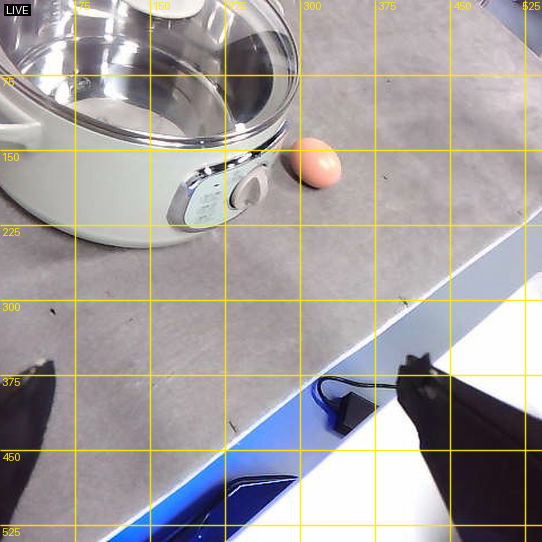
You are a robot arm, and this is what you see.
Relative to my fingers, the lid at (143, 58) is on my left.
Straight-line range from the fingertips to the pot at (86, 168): 24 cm.
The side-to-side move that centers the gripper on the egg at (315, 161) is 9 cm right.
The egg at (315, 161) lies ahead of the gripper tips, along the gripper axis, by 42 cm.
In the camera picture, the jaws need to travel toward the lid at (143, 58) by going up.
